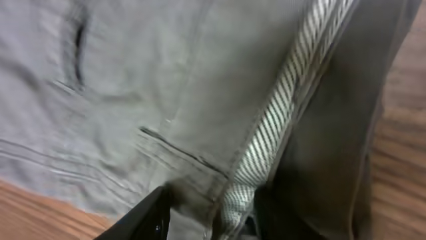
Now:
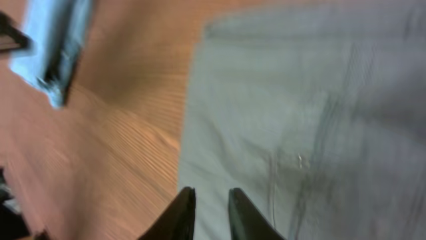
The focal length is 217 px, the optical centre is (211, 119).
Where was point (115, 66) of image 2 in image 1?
out of view
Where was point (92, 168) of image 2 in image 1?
out of view
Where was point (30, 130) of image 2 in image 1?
out of view
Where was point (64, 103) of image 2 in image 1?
out of view
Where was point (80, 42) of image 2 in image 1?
out of view
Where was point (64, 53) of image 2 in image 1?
out of view
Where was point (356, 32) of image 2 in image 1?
out of view
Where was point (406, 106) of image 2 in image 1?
out of view
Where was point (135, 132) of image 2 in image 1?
out of view
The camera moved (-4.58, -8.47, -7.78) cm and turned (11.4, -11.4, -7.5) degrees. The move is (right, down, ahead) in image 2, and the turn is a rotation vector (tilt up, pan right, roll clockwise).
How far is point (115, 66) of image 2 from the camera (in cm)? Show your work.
Same point in image 1: out of view, so can't triangulate
Estimated depth ≈ 37.9 cm
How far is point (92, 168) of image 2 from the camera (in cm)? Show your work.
Same point in image 1: out of view, so can't triangulate
Estimated depth ≈ 40.7 cm
